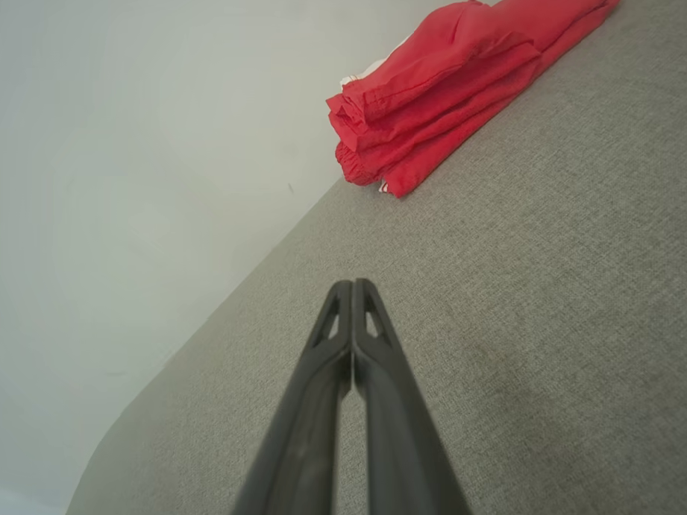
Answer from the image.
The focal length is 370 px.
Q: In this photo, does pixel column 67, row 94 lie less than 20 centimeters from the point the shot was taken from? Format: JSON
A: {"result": false}
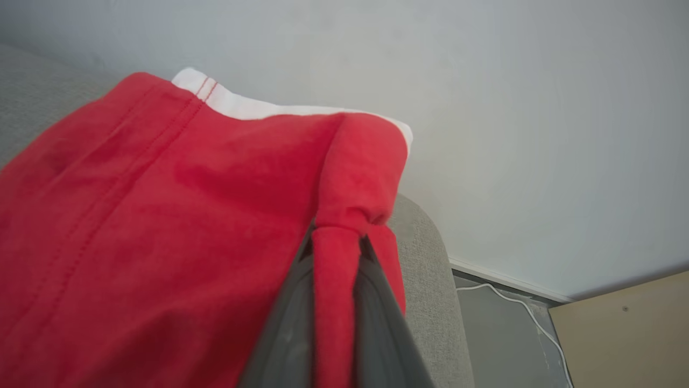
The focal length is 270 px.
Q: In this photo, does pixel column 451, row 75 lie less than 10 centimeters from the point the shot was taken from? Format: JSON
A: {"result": false}
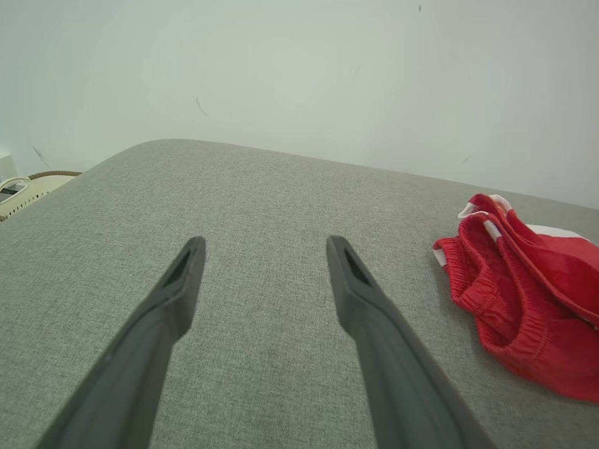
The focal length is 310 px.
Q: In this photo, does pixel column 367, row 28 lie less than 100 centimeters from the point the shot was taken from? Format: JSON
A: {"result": true}
